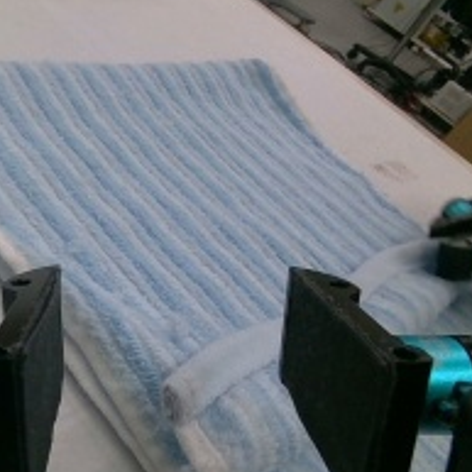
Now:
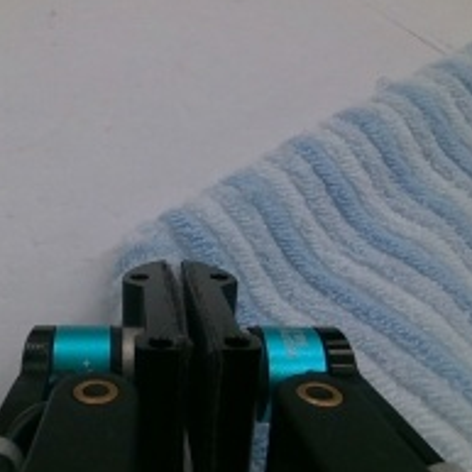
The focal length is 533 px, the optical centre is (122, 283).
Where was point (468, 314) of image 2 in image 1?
[99, 172]
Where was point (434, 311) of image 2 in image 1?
[82, 167]
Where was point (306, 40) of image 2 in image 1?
[56, 54]
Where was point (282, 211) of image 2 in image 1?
[13, 108]
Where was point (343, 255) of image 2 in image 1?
[43, 137]
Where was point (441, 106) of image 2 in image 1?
[112, 90]
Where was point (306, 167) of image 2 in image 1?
[31, 93]
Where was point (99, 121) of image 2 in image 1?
out of view
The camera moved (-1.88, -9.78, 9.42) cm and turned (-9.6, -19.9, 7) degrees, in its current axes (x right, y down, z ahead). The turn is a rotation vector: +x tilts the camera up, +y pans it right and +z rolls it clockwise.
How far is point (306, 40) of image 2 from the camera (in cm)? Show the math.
In image 1: (56, 54)
Lens distortion: small
With the camera's turn undone = (56, 54) rotated by (9.6, 19.9, -7) degrees = (209, -65)
Disparity in y = -65 - 40 = -105 px
Pixels from centre = -65 - 283 = -348 px
Depth = (focal length × move down - pixels from centre × move ahead) / disparity = (533 × (-9.78) - (-348) × 9.42) / (-105) = (-5212.74 - (-3278.16)) / (-105) = -1934.58 / (-105) = 18.4 cm
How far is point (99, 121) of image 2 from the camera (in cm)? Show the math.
In image 1: out of view, so can't triangulate
Depth ≈ 15.5 cm
